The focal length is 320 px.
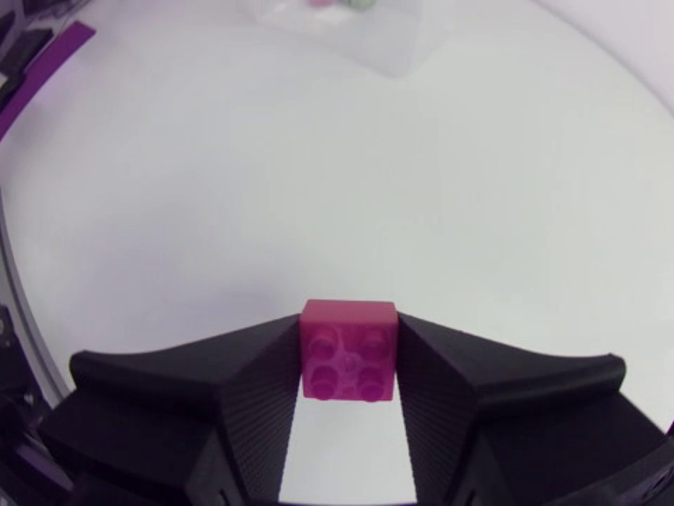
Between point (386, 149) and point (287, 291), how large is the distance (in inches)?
5.78

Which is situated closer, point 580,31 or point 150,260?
point 150,260

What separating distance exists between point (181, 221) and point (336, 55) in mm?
239

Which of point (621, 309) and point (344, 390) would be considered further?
point (621, 309)

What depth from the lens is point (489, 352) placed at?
5.6 cm

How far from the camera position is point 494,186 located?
0.831ft

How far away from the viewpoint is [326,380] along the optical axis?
0.10 meters

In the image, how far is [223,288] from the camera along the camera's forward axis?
9.35 inches

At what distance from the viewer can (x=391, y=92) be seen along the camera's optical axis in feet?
0.94

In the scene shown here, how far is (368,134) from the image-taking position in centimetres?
27.2

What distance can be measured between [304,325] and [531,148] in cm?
29.3

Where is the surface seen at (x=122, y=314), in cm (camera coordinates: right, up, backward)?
(-18.9, -5.6, -23.3)

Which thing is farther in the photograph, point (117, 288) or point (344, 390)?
point (117, 288)

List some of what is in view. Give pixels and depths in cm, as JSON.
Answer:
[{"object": "magenta duplo brick", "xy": [348, 349], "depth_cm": 9.5}]

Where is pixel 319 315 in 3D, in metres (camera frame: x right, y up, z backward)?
(-0.006, -0.019, -0.098)

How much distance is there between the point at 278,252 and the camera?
9.60 inches

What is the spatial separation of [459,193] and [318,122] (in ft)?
0.47

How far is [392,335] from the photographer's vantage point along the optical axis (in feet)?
0.31
